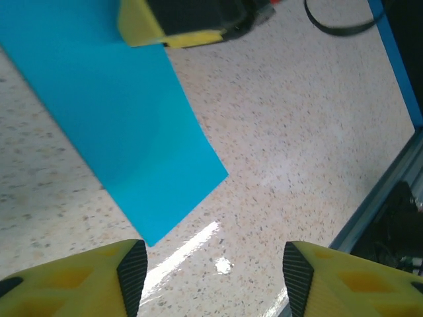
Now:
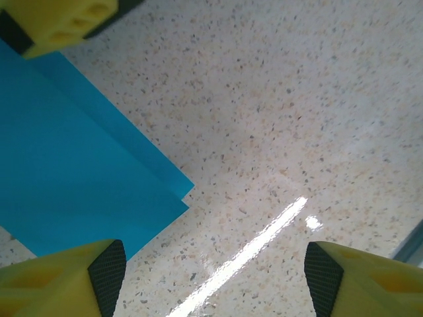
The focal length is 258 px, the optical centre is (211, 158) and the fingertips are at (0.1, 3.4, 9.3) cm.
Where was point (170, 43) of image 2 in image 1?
[224, 75]
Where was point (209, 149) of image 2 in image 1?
[239, 151]
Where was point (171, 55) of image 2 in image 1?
[224, 82]
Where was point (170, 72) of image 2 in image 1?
[222, 94]
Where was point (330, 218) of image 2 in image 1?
[301, 214]
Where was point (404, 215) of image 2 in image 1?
[337, 220]
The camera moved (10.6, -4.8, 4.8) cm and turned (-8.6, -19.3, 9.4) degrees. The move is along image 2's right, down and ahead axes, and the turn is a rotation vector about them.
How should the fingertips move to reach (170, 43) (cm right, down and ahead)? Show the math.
Match in image 1: (224, 75)
Lens distortion: small
Corrected for the turn = (224, 75) rotated by (8.6, 19.3, -9.4) degrees = (300, 13)
Parallax in x = 300 - 170 = 130 px
Pixels from centre = 300 - 211 = 89 px
Depth = (focal length * move right - pixels from centre * move ahead) / parallax = (258 * 10.6 - 89 * 4.8) / 130 = (2734.8 - 427.2) / 130 = 2307.6 / 130 = 17.8 cm
Right of the camera = (x - centre x) * depth / focal length = (170 - 211) * 17.8 / 258 = -2.8 cm
Down from the camera = (y - centre y) * depth / focal length = (43 - 158) * 17.8 / 258 = -7.9 cm
Offset = (right, down, depth) - fingertips = (-2.8, -7.9, 17.8) - (0.1, 3.4, 9.3) = (-2.9, -11.3, 8.5) cm
Between the fingers? no
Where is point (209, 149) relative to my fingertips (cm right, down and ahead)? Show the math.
Match in image 1: (239, 151)
Lens distortion: small
Corrected for the turn = (239, 151) rotated by (8.6, 19.3, -9.4) degrees = (330, 96)
Parallax in x = 330 - 209 = 121 px
Pixels from centre = 330 - 211 = 119 px
Depth = (focal length * move right - pixels from centre * move ahead) / parallax = (258 * 10.6 - 119 * 4.8) / 121 = (2734.8 - 571.2) / 121 = 2163.6 / 121 = 17.9 cm
Right of the camera = (x - centre x) * depth / focal length = (209 - 211) * 17.9 / 258 = -0.1 cm
Down from the camera = (y - centre y) * depth / focal length = (149 - 158) * 17.9 / 258 = -0.6 cm
Offset = (right, down, depth) - fingertips = (-0.1, -0.6, 17.9) - (0.1, 3.4, 9.3) = (-0.2, -4.0, 8.6) cm
Between the fingers? no
